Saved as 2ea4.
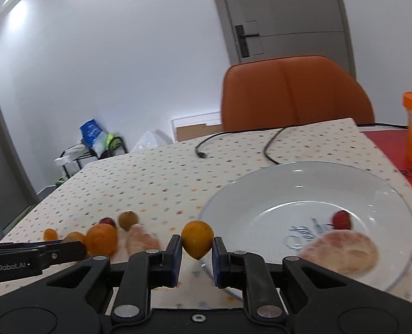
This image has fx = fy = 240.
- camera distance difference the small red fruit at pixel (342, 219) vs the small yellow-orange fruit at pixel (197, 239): 71 millimetres
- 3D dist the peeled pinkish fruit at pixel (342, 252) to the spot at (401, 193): 154 millimetres
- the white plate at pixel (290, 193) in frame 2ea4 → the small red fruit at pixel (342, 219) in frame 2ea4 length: 83 millimetres
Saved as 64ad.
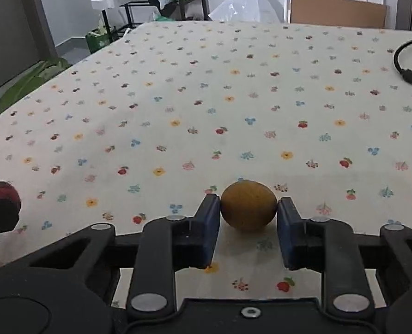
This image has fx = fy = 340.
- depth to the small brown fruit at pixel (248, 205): 139 millimetres
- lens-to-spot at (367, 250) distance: 85 millimetres
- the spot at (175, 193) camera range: 204 millimetres
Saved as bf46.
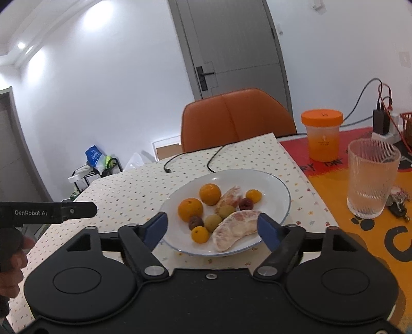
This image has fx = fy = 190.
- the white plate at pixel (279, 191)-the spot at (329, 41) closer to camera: the white plate at pixel (279, 191)
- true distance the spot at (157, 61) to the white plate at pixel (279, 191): 1745 millimetres
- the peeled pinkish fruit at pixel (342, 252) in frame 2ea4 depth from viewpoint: 170 millimetres
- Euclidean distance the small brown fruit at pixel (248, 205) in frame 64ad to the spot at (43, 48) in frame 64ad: 2808 millimetres
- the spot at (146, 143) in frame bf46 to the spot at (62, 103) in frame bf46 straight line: 1245 millimetres
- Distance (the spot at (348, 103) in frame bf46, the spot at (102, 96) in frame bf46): 2108 millimetres
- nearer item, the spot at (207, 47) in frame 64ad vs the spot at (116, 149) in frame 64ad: the spot at (116, 149) in frame 64ad
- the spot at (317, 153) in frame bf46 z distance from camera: 396 millimetres
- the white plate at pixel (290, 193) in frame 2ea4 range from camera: 275 millimetres
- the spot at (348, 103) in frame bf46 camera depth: 789 millimetres
